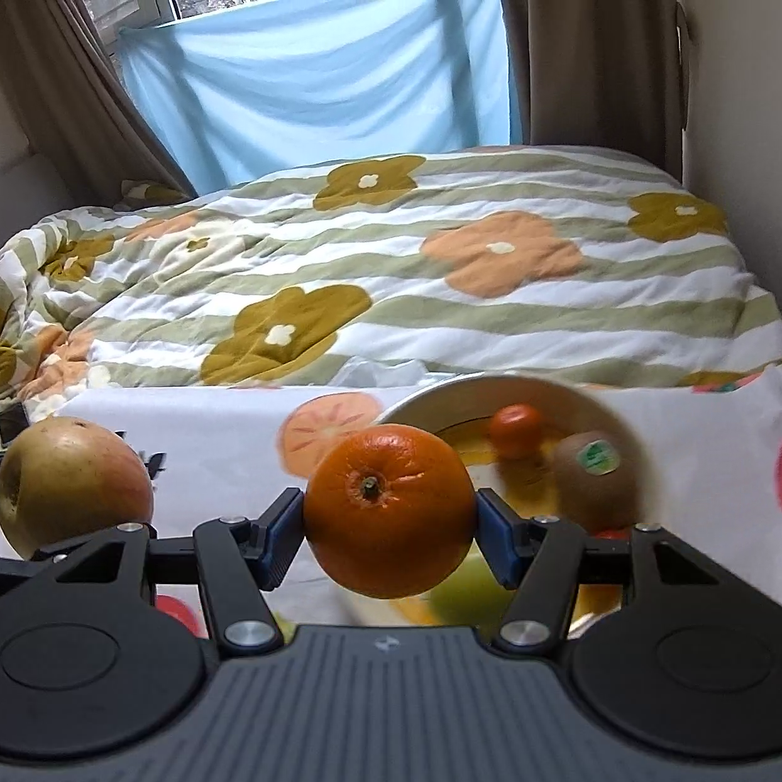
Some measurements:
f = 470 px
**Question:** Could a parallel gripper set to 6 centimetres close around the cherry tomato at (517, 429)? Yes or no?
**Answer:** yes

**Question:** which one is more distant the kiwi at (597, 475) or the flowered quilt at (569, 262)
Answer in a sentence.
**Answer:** I'd go with the flowered quilt.

